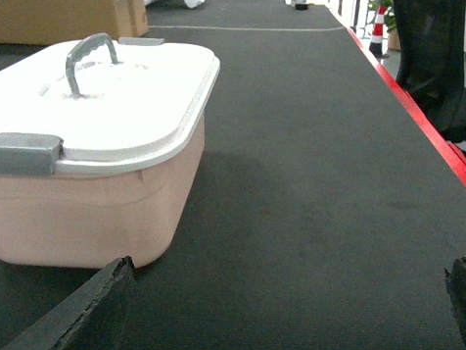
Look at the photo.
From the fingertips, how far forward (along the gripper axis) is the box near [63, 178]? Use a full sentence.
Projected onto the approach axis, the distance from the fingertips to the box near [63, 178] comes to 0.197 m.

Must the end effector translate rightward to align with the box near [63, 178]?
Nope

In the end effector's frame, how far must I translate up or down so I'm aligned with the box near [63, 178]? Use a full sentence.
The TCP, moving up or down in the end effector's frame to center on the box near [63, 178], needs to go 0.087 m down.

